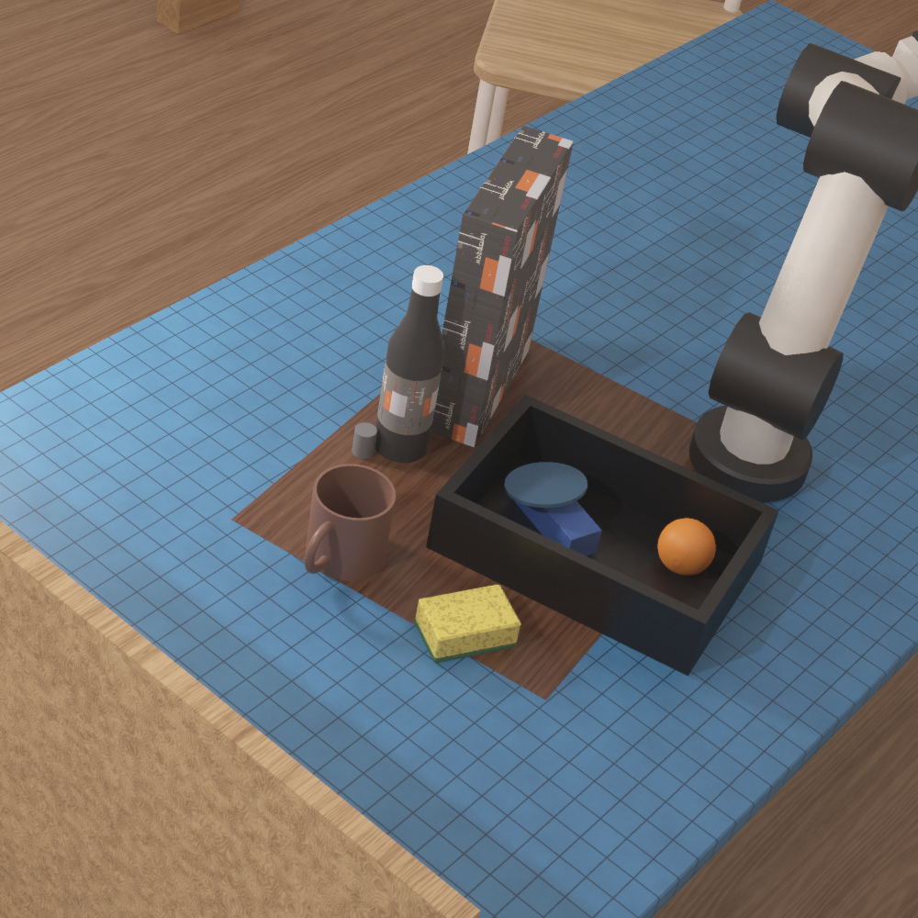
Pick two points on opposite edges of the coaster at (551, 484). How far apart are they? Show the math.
Physical size ≈ 8.5 cm
Edge pixels: (505, 484), (587, 484)
Size in the image = 587 − 505 = 82 px
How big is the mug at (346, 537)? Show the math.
Physical size ≈ 11.7 cm
Edge pixels: (340, 579), (359, 464)
Size in the image = √((359 − 340)² + (579 − 464)²) = 117 px
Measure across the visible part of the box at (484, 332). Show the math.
Physical size ≈ 34.9 cm
Edge pixels: (461, 443), (528, 128)
Size in the image = √((528 − 461)² + (443 − 128)²) = 322 px
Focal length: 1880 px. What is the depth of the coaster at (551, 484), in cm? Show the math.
Depth = focal length × physical size ÷ size in the image = 1880 × 8.5 ÷ 82 = 194.9 cm
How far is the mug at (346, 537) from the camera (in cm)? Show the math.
Depth = focal length × physical size ÷ size in the image = 1880 × 11.7 ÷ 117 = 188.0 cm
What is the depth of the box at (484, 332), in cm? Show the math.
Depth = focal length × physical size ÷ size in the image = 1880 × 34.9 ÷ 322 = 203.8 cm
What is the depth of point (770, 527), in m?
1.95
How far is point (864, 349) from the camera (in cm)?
231.5
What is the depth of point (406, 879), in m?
1.23
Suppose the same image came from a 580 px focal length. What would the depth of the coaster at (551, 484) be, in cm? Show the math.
Depth = focal length × physical size ÷ size in the image = 580 × 8.5 ÷ 82 = 60.1 cm
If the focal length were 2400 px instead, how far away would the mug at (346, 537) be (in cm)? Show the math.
Depth = focal length × physical size ÷ size in the image = 2400 × 11.7 ÷ 117 = 240.0 cm
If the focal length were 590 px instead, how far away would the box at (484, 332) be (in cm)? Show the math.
Depth = focal length × physical size ÷ size in the image = 590 × 34.9 ÷ 322 = 63.9 cm
